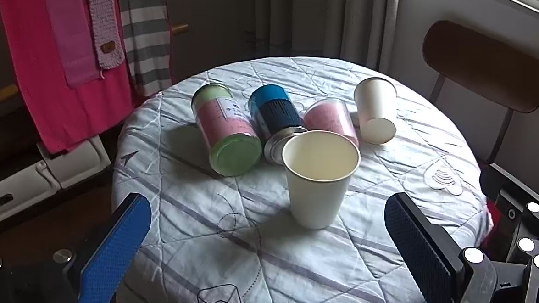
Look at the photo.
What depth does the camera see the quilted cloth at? 21.9 cm
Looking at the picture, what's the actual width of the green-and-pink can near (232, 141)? 6.1 cm
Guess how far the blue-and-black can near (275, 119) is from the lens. 35.8 cm
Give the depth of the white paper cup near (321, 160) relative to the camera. 29.6 cm
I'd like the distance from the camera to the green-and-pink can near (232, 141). 32.5 cm
